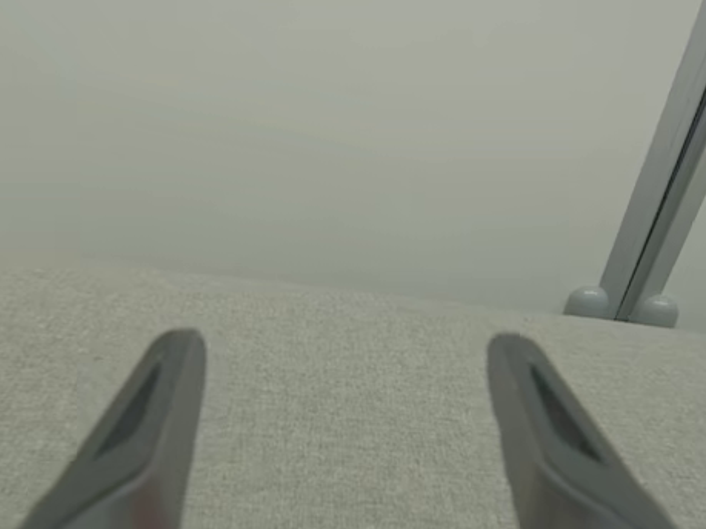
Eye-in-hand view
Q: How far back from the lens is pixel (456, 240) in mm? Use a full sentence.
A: Pixel (456, 240) appears at a camera distance of 702 millimeters.
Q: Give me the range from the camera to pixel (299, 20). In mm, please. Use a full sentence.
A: The image puts pixel (299, 20) at a depth of 612 millimeters.
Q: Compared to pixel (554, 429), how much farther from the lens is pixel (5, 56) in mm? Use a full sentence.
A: Along the optical axis, pixel (5, 56) is offset behind pixel (554, 429) by 543 millimeters.
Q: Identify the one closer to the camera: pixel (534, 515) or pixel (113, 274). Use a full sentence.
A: Between pixel (113, 274) and pixel (534, 515), the nearer to the camera turns out to be pixel (534, 515).
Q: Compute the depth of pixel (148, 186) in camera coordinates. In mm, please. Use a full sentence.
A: The camera is separated from pixel (148, 186) by 683 millimeters.
